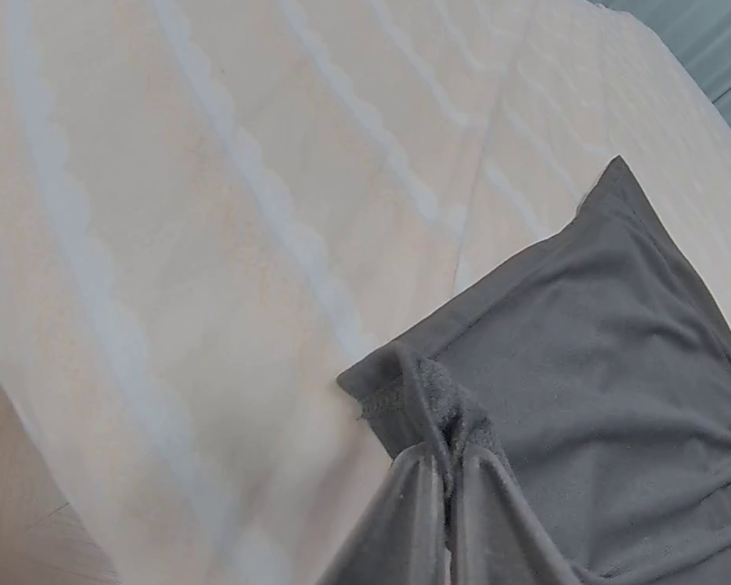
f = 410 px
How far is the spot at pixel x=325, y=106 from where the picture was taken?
approximately 8 inches

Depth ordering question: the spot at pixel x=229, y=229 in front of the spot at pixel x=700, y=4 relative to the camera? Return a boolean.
true

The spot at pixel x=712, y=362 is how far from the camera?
approximately 10 inches

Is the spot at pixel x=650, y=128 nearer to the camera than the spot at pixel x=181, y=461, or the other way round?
the spot at pixel x=181, y=461

